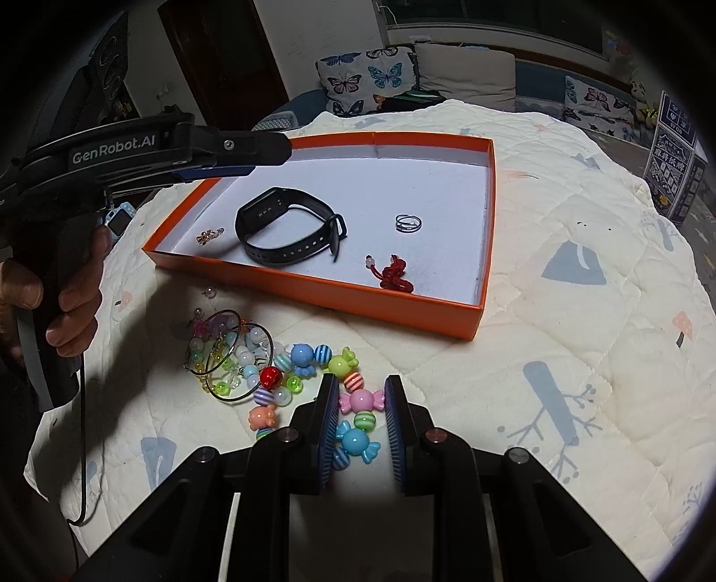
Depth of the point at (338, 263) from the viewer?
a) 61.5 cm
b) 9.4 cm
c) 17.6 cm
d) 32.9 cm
c)
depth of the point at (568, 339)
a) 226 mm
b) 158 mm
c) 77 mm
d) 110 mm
d)
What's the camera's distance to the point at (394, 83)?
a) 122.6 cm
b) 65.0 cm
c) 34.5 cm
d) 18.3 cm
a)
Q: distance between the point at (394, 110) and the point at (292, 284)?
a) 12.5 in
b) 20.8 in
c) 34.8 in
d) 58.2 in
d)
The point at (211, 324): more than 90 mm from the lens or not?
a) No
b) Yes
b)
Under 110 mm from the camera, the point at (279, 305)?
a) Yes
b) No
b)
